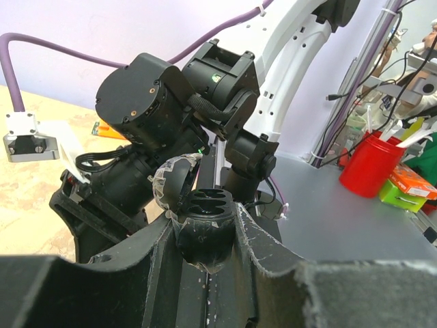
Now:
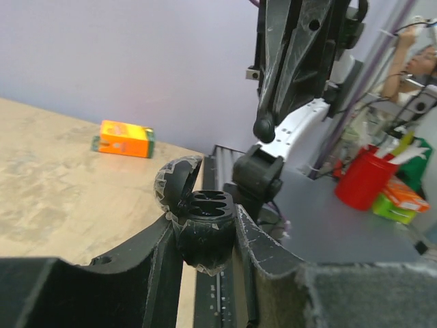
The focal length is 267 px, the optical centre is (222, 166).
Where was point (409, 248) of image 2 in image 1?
[418, 236]
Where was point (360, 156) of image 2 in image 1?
[364, 141]
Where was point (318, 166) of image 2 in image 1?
[322, 154]
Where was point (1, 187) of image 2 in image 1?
[0, 162]
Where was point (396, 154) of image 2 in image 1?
[404, 138]
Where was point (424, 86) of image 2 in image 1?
[426, 60]
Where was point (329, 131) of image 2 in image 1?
[331, 117]
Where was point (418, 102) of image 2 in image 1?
[426, 84]
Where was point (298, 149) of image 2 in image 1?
[301, 137]
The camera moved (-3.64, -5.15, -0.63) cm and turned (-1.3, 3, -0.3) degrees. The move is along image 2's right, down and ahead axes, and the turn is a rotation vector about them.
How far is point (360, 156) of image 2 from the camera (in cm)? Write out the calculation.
In image 1: (364, 141)
Lens distortion: small
Corrected for the turn = (364, 141) rotated by (1.3, -3, 0.3) degrees = (347, 136)
Parallax in y = 136 - 156 = -20 px
Pixels from centre = 136 - 166 = -30 px
Depth = (focal length × move down - pixels from centre × move ahead) / parallax = (267 × (-5.15) - (-30) × (-0.63)) / (-20) = (-1375.05 - 18.9) / (-20) = -1393.95 / (-20) = 69.7 cm
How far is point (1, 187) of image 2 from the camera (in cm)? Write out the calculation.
In image 1: (0, 162)
Lens distortion: small
Corrected for the turn = (0, 162) rotated by (1.3, -3, 0.3) degrees = (-25, 154)
Parallax in y = 154 - 187 = -33 px
Pixels from centre = 154 - 166 = -12 px
Depth = (focal length × move down - pixels from centre × move ahead) / parallax = (267 × (-5.15) - (-12) × (-0.63)) / (-33) = (-1375.05 - 7.56) / (-33) = -1382.61 / (-33) = 41.9 cm
